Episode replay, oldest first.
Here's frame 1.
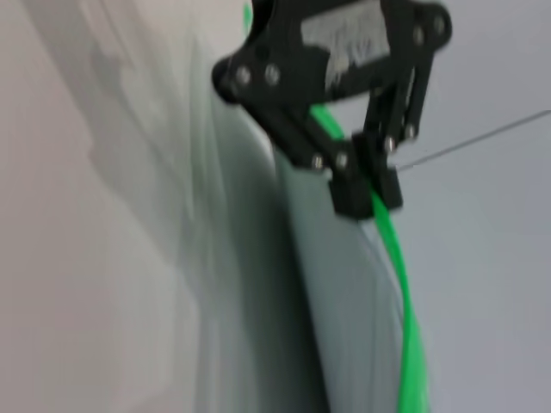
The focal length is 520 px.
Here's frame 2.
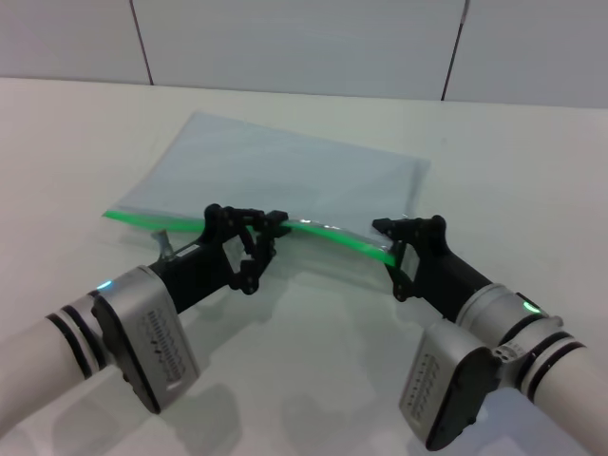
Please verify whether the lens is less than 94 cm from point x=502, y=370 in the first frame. Yes.
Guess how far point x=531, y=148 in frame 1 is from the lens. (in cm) 51.9
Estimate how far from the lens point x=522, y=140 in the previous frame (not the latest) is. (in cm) 52.2
